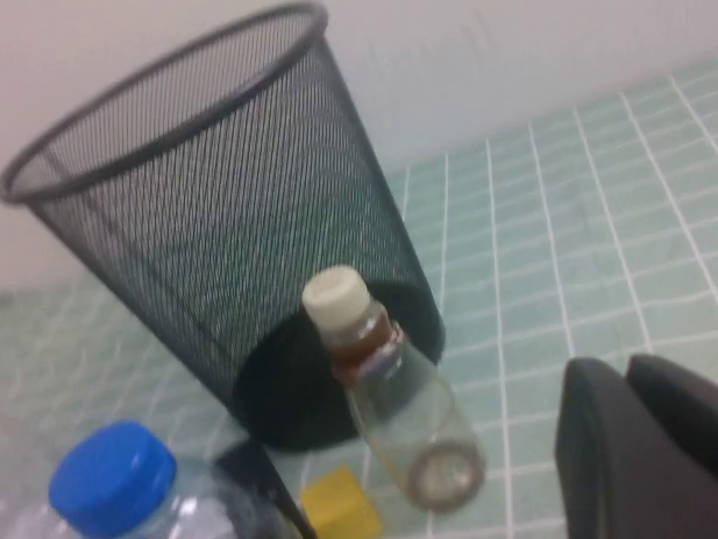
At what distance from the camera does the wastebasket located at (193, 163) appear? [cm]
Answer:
I'd estimate 38.3cm.
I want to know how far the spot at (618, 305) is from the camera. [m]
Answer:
I'd estimate 0.504m.
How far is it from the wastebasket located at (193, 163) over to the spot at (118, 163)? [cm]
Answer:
Just about 3.9cm.
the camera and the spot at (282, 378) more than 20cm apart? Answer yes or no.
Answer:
Yes
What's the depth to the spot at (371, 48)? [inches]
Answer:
About 29.4in.
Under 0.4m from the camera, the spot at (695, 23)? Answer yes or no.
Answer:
No
